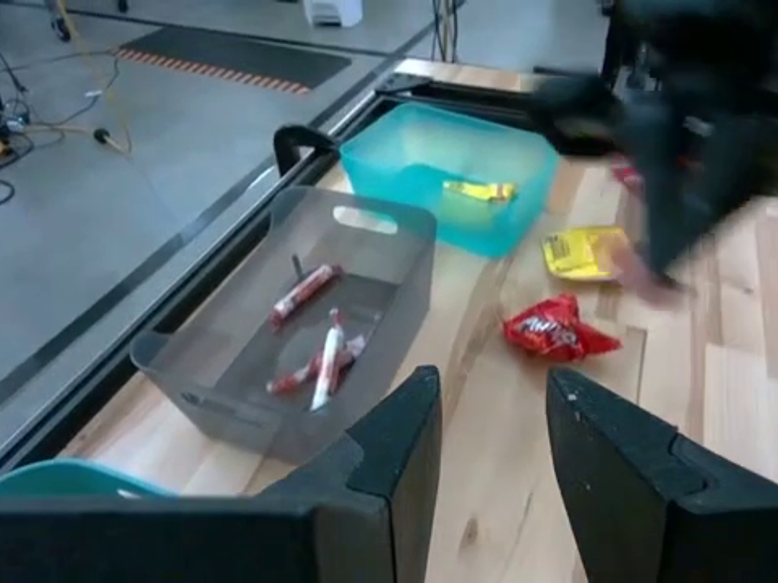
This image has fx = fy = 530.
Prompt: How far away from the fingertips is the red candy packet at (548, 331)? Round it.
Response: The gap is 11 in.

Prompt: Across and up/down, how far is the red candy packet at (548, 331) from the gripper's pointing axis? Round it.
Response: It's 3 in right and 4 in down.

